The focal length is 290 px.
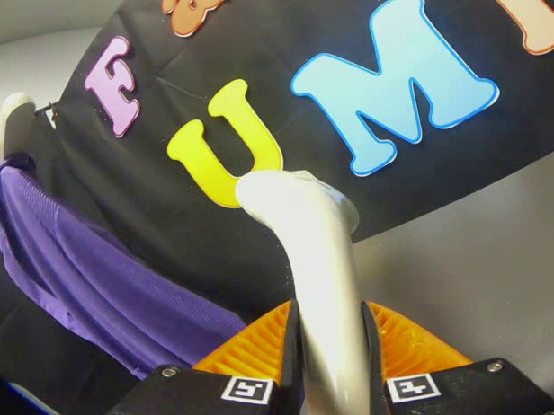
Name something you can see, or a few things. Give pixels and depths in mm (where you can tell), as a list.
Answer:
- purple shirt [103,284]: 258 mm
- white hanger [9,127]

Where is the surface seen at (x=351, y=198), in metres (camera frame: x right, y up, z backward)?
(0.166, 0.023, -0.648)

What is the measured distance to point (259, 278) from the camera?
82.0 cm

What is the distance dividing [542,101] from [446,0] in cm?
29.5

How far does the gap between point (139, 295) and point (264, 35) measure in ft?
2.026

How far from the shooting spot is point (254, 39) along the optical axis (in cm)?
56.9

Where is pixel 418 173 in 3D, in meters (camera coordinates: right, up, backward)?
(0.287, 0.076, -0.547)

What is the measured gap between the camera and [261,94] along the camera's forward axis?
0.628 m

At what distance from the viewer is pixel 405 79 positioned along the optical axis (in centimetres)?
46.8

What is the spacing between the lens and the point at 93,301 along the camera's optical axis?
0.258 metres

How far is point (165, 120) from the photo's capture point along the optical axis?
0.766 meters

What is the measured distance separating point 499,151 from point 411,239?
323mm

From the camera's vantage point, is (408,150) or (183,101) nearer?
(408,150)

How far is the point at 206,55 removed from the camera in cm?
63.6

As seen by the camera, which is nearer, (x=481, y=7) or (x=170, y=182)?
(x=481, y=7)

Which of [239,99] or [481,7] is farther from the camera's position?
[239,99]

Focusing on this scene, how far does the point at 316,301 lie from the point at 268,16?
66.5cm

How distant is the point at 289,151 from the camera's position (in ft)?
2.182
